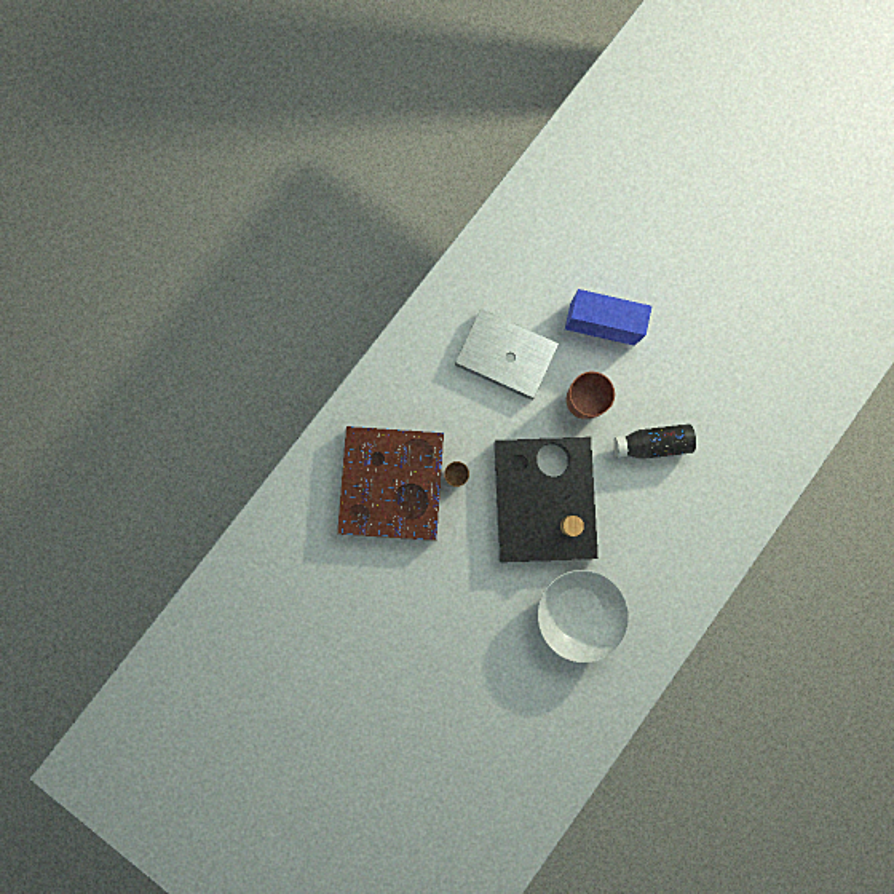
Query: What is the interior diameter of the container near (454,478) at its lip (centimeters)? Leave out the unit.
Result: 3.5
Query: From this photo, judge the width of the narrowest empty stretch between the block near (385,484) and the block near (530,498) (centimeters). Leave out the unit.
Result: 7.7
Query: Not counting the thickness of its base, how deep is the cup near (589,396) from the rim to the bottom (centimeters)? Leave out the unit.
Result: 5.3
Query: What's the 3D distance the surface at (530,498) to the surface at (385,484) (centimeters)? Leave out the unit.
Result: 21.4
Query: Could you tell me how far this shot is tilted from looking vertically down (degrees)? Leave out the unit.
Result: 7
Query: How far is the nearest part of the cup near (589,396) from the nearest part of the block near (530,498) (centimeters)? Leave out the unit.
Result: 2.7
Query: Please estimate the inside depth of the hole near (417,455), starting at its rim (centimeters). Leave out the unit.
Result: 0.5
